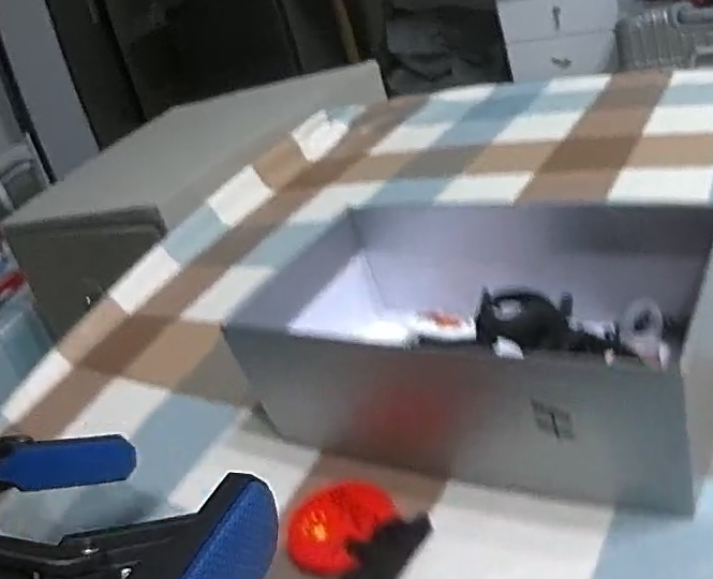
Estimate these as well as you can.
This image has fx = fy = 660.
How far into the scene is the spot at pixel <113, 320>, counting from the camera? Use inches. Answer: Estimated at 18.8 inches.
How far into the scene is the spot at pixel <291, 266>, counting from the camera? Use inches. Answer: Estimated at 11.5 inches.
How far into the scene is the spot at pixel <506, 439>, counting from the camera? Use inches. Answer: Estimated at 8.0 inches.
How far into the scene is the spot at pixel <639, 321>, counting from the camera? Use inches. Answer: Estimated at 9.4 inches.
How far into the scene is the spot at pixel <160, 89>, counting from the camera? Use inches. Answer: Estimated at 98.6 inches.
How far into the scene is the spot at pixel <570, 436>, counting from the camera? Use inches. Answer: Estimated at 7.4 inches.
